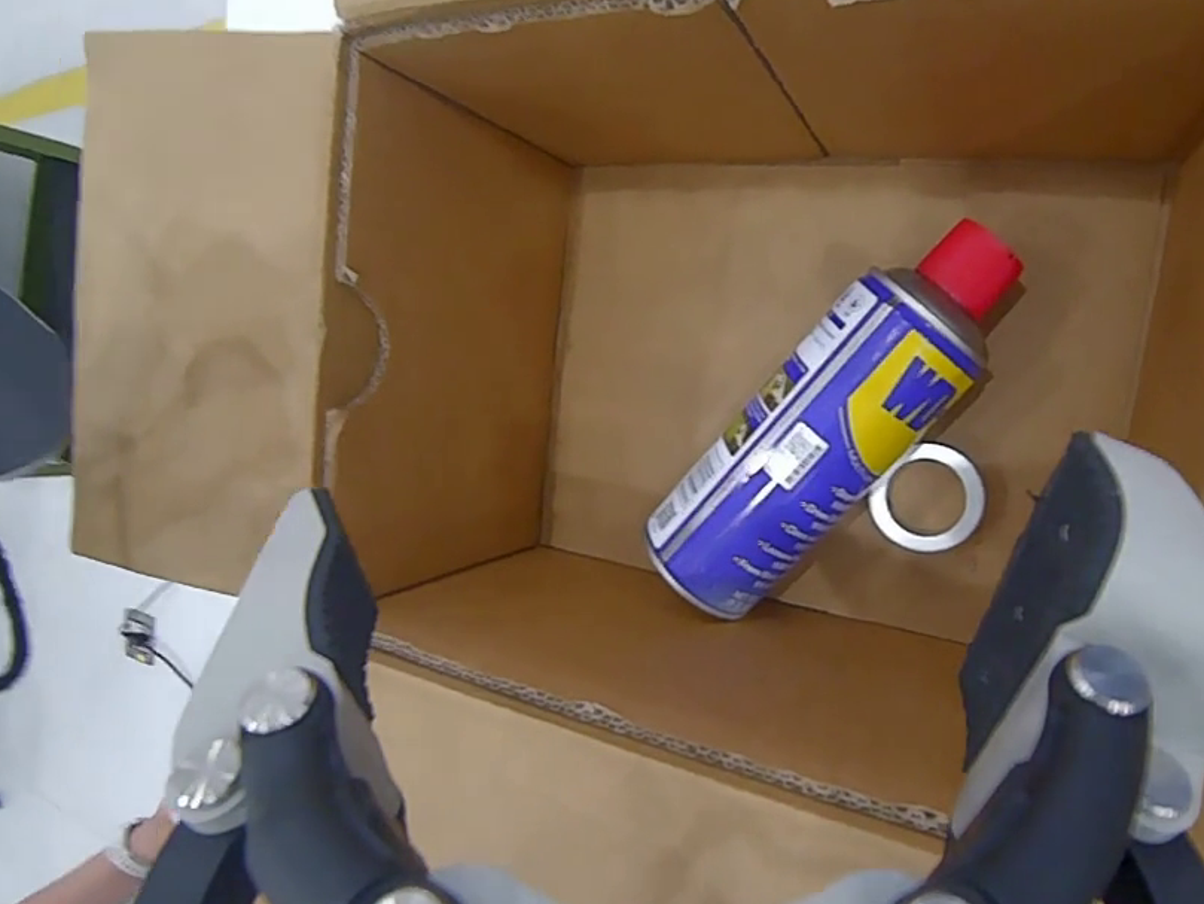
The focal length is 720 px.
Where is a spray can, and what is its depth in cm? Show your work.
Position in the image: (896, 353)
Endpoints: (670, 584), (1002, 243)
Span in pixels = √((1002 − 670)² + (584 − 243)²) = 476 px
Real span ≈ 19.6 cm
Distance from the camera = focal length × real span ÷ span in pixels = 720 × 19.6 ÷ 476 = 29.6 cm
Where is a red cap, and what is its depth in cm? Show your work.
Position in the image: (969, 265)
Endpoints: (940, 240), (1003, 295)
Span in pixels = √((1003 − 940)² + (295 − 240)²) = 84 px
Real span ≈ 3.3 cm
Distance from the camera = focal length × real span ÷ span in pixels = 720 × 3.3 ÷ 84 = 28.3 cm
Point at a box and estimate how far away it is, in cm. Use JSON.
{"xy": [704, 14], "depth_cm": 21.4}
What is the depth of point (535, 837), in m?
0.229
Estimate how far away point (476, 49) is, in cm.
25.4
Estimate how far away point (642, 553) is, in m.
0.398
